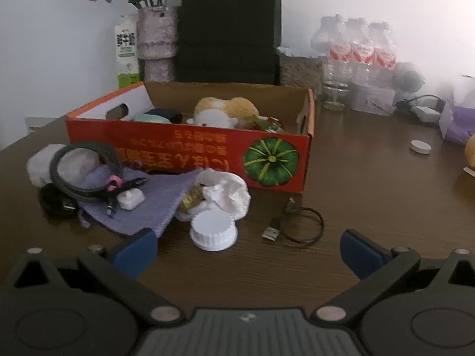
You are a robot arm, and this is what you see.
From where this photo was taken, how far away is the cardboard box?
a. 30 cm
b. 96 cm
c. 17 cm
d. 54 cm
a.
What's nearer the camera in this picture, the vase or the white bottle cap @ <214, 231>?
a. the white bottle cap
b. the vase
a.
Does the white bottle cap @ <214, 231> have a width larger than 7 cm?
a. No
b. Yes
a.
